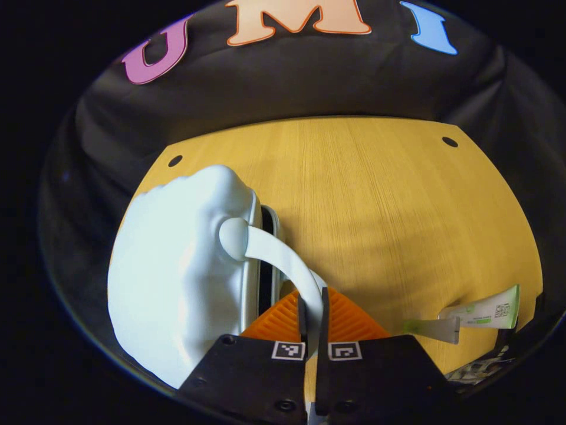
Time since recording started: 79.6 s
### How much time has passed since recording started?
79.6 seconds have passed since recording started.

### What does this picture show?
A gripper with orange fingers holds the handle of a pale, wavy-surfaced object on a wooden table, with two tubes to the right and colorful letters on a dark cloth behind.

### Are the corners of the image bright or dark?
Dark

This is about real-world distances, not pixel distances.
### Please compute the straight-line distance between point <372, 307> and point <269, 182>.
32 cm

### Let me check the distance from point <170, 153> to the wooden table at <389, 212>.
73 cm

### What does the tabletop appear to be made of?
It appears to be made of light brown wood.

